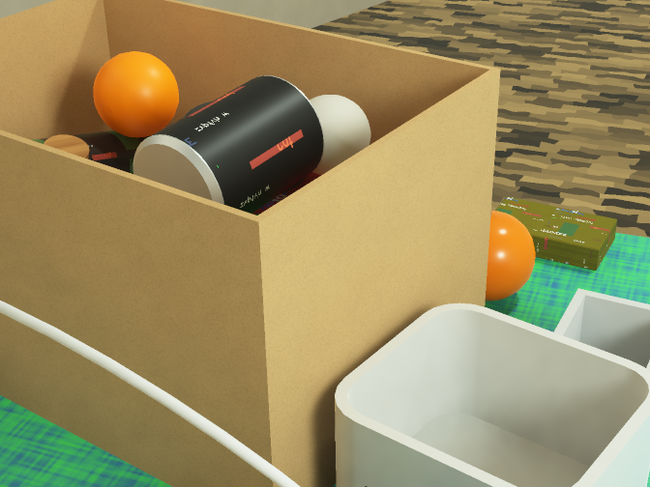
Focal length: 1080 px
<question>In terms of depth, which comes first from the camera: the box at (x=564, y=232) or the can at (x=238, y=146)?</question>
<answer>can</answer>
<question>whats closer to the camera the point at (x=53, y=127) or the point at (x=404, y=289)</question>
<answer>point at (x=404, y=289)</answer>
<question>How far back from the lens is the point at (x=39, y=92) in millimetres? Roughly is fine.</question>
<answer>889</answer>
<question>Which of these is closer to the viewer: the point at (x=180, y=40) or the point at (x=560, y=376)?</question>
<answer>point at (x=560, y=376)</answer>
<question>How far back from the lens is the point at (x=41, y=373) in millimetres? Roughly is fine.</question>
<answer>733</answer>
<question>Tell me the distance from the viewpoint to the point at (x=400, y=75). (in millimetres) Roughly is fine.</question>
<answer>769</answer>
